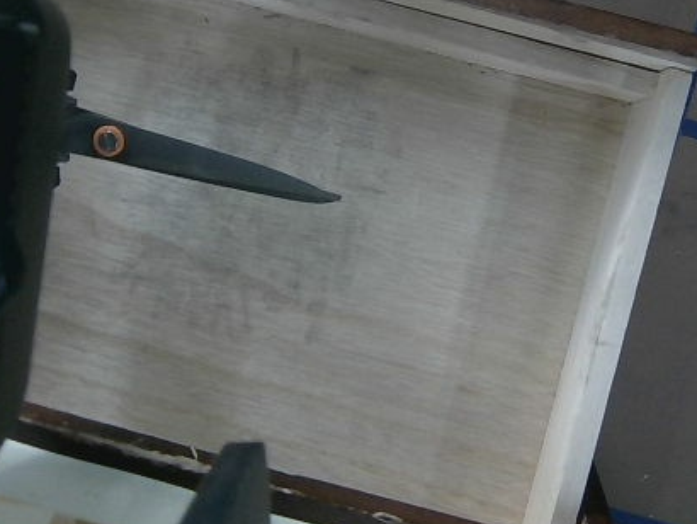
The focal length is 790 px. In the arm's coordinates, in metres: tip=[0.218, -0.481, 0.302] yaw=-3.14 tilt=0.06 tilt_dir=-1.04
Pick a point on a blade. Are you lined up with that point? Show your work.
Blade: at (97, 136)
Where the gripper would land: (488, 278)
Offset right in the picture ≈ -0.113 m
Offset up in the picture ≈ 0.065 m
Picture right, in the arm's axes = (cos(yaw), sin(yaw)) = (cos(-3.14), sin(-3.14)) = (-1.000, -0.002)
Picture up, in the arm's axes = (-sin(yaw), cos(yaw)) = (0.002, -1.000)
Move = offset right · picture right + offset up · picture up = -0.113 · (-1.000, -0.002) + 0.065 · (0.002, -1.000) = (0.113, -0.065) m
Goal = tip + move = (0.218, -0.481) + (0.113, -0.065) = (0.331, -0.546) m
Distance to move = √(0.113² + (-0.065)²) = 0.130 m
Lined up (within 0.02 m)? 0.130 ≥ 0.02, so no
